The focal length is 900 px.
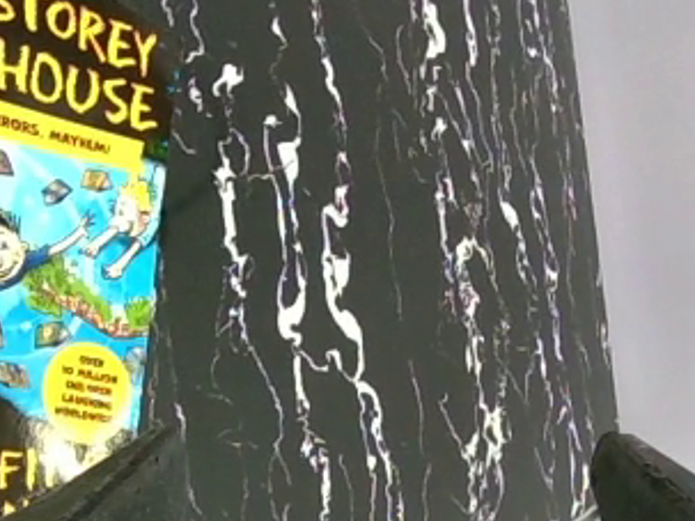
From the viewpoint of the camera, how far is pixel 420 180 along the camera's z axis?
1.740 ft

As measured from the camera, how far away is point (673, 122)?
756 mm

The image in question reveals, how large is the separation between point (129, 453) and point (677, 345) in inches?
27.83

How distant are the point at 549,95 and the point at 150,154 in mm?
464

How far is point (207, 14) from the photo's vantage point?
396 millimetres

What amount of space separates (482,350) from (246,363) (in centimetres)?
22.5

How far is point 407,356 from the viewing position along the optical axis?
0.492 metres

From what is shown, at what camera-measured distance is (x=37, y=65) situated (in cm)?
29.6

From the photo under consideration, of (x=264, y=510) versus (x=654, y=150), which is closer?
(x=264, y=510)

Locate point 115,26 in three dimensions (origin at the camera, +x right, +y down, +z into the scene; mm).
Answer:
(-80, -81, 324)

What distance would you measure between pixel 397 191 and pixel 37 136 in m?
0.248

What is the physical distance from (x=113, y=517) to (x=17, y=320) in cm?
18.5

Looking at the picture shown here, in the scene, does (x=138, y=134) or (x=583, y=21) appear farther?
(x=583, y=21)

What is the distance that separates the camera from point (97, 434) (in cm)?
29.0

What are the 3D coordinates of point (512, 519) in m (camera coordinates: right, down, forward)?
(0.109, 0.171, 0.571)

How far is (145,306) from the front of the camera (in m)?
0.314

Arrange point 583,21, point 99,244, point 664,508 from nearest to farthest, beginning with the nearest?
point 664,508 → point 99,244 → point 583,21

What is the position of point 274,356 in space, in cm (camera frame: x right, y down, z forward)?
(-3.2, 4.3, 40.0)

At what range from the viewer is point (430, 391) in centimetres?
50.6

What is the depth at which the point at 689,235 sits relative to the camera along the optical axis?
2.461ft

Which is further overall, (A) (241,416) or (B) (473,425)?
(B) (473,425)

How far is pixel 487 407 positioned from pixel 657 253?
28.9 cm

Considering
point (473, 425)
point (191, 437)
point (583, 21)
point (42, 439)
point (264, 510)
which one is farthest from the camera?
point (583, 21)
